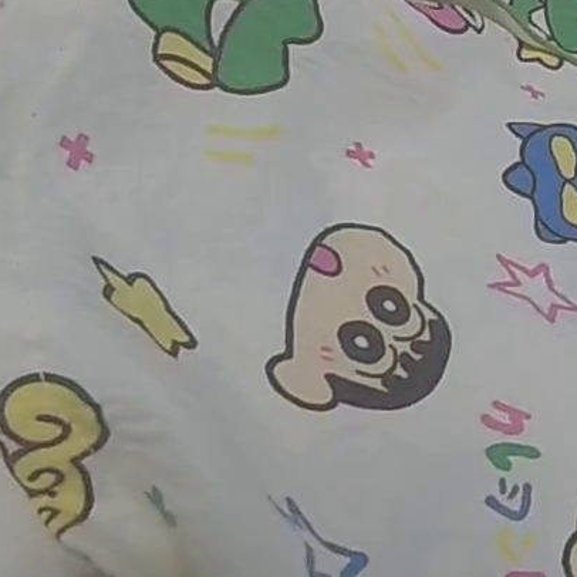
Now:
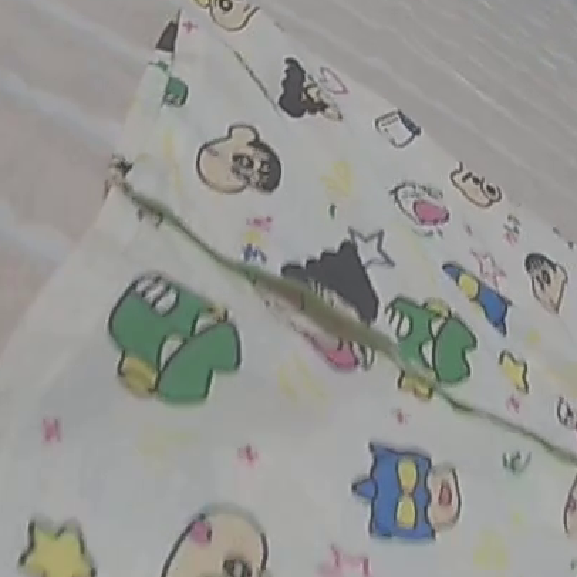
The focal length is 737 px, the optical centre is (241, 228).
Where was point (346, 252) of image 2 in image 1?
out of view
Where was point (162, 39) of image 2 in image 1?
out of view
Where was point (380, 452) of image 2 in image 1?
[525, 132]
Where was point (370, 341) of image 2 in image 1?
[473, 3]
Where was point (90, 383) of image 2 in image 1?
[117, 75]
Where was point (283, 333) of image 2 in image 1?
out of view
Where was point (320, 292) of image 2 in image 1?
out of view
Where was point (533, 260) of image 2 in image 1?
out of view
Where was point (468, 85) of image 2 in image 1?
out of view
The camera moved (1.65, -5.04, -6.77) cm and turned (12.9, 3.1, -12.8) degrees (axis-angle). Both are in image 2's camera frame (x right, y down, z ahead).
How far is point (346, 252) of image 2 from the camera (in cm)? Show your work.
In image 1: out of view, so can't triangulate
Estimated depth ≈ 33.6 cm
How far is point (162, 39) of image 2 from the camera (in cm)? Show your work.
In image 1: out of view, so can't triangulate
Estimated depth ≈ 39.8 cm
